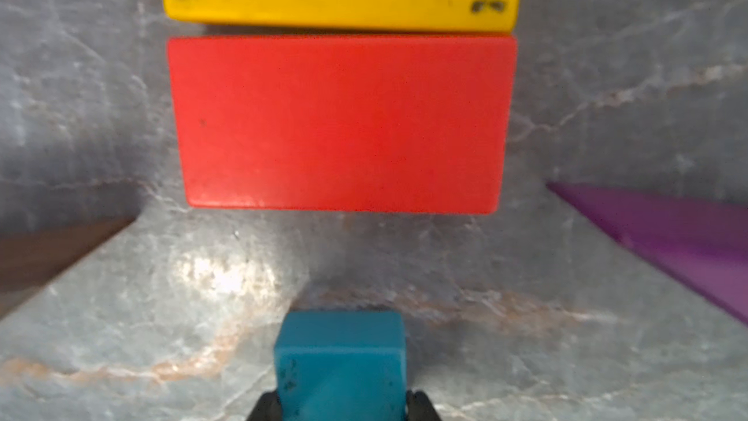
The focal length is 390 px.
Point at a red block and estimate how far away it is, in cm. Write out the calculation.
Location: (334, 123)
Opposite edges: (175, 121), (506, 124)
Apparent size = sqrt((506 - 175)**2 + (124 - 121)**2) = 331 px
Physical size ~ 6.0 cm
Distance = focal length * physical size / apparent size = 390 * 6.0 / 331 = 7.1 cm
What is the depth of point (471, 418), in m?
0.106
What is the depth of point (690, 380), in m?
0.099
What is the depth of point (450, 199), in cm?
7.3
